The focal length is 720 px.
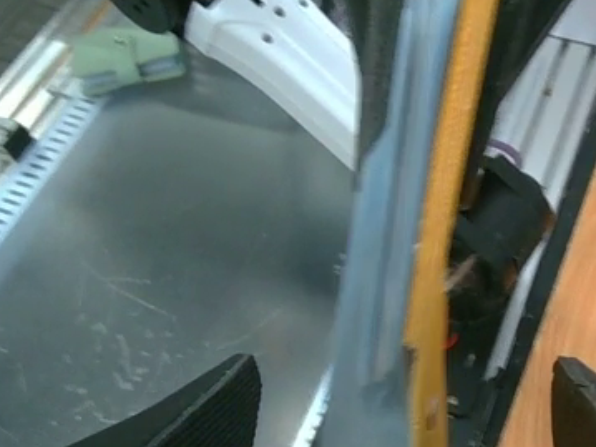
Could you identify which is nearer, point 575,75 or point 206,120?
point 575,75

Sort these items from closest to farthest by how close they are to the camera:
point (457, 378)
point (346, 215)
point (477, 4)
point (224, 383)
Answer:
point (477, 4)
point (224, 383)
point (457, 378)
point (346, 215)

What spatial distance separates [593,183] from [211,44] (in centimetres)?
35.3

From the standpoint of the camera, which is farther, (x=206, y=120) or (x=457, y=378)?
(x=206, y=120)

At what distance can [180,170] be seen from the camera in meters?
0.71

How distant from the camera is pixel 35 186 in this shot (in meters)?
0.73

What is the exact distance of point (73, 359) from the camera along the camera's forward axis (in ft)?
2.02

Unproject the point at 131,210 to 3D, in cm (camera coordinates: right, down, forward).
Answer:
(-14.6, -1.1, 69.4)

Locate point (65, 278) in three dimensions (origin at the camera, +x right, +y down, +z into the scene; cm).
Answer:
(-19.7, 4.9, 66.6)

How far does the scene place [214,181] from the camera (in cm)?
69.3

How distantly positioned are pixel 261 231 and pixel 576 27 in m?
0.37

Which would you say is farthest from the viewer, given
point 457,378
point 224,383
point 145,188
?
point 145,188

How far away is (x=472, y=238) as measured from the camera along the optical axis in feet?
1.44

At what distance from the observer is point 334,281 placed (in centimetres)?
60.5

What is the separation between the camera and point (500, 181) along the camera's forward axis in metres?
0.45

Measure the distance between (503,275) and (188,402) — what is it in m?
0.36

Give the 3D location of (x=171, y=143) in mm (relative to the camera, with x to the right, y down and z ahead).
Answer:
(-116, -75, 730)

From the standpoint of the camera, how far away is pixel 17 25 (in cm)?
223.0

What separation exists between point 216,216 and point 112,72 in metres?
0.20

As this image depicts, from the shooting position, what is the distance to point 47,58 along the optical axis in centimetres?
83.3

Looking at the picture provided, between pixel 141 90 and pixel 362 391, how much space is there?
716 millimetres

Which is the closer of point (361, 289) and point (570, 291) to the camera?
point (361, 289)

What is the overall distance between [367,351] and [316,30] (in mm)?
375
